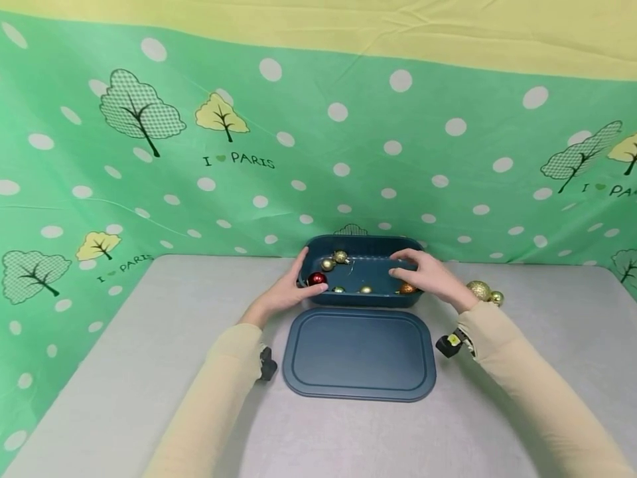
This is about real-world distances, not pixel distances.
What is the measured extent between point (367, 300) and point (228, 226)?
0.309m

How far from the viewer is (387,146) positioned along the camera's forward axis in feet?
1.449

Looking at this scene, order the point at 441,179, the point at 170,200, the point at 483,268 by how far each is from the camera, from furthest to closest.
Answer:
the point at 483,268
the point at 170,200
the point at 441,179

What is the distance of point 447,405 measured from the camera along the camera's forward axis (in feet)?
1.453

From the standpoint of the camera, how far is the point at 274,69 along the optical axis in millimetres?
377

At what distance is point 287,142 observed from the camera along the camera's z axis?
1.510ft

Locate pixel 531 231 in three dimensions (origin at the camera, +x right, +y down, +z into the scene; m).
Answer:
(0.403, -0.015, 0.546)

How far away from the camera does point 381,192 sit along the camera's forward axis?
0.528m

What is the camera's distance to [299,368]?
499mm

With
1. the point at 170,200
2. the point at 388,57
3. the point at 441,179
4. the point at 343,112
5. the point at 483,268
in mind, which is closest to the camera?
the point at 388,57

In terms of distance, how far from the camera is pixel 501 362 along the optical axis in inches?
14.09

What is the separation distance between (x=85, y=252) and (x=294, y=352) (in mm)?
451

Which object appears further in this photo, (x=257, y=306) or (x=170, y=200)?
(x=170, y=200)

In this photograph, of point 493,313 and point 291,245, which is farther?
point 291,245

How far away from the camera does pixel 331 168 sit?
1.627 feet

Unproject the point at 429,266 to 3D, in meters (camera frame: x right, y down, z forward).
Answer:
(0.169, 0.046, 0.458)

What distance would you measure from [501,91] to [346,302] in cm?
43.4

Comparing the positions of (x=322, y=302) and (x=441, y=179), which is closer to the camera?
(x=441, y=179)

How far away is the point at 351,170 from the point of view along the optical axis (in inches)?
19.47

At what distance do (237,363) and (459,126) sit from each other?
444mm

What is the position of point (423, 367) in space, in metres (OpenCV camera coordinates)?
(0.169, 0.227, 0.481)

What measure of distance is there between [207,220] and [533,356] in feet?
1.864

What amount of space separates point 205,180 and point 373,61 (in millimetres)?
327
